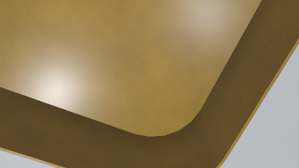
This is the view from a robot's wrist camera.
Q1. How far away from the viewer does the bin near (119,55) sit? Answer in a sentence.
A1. The camera is 30.0 centimetres from the bin near (119,55).

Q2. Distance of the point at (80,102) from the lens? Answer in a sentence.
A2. The camera is 31.7 centimetres from the point at (80,102).

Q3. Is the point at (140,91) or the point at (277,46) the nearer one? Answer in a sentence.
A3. The point at (277,46) sits closer.

